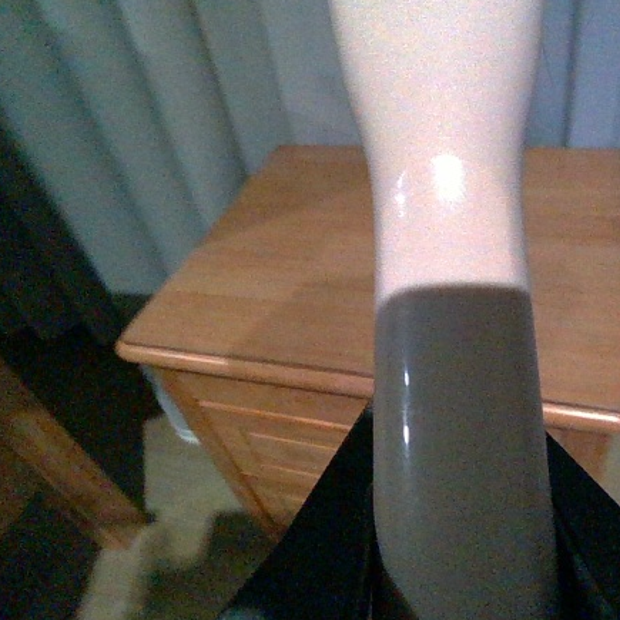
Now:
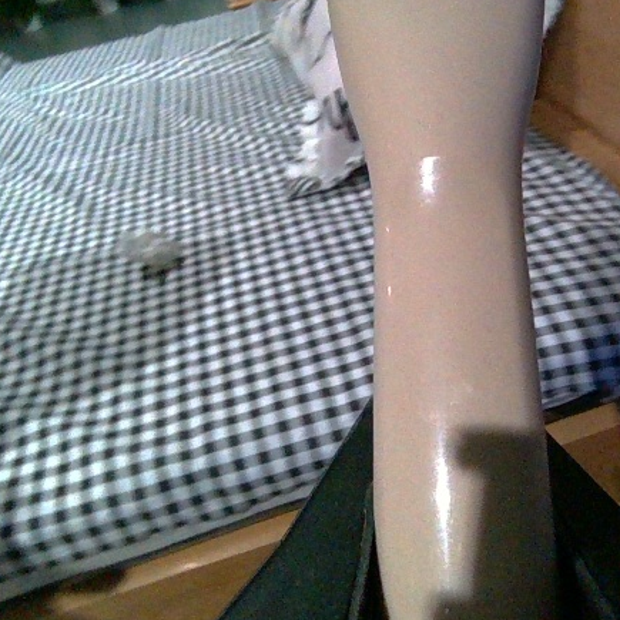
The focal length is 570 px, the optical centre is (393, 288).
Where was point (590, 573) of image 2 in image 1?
on the gripper
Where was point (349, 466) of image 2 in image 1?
on the gripper
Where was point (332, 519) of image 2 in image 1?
on the gripper
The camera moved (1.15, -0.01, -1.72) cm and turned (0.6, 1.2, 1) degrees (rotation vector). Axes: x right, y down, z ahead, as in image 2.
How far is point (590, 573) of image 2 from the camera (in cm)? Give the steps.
Match in image 1: it moves with the camera, so can't triangulate
Estimated depth ≈ 7.3 cm
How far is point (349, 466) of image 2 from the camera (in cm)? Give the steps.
Match in image 1: it moves with the camera, so can't triangulate
Estimated depth ≈ 8.1 cm
